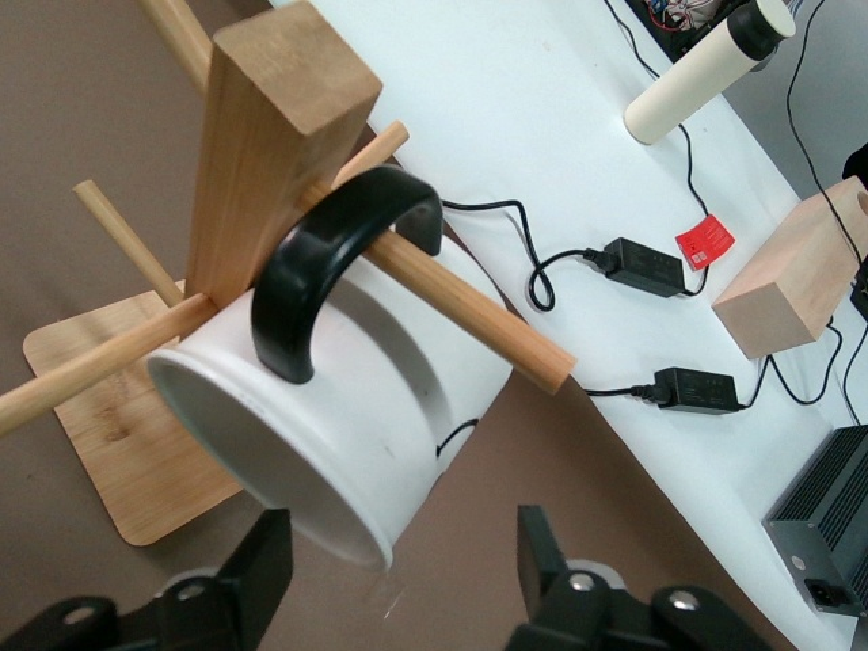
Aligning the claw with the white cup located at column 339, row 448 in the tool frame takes 1 cm left and 4 cm up.
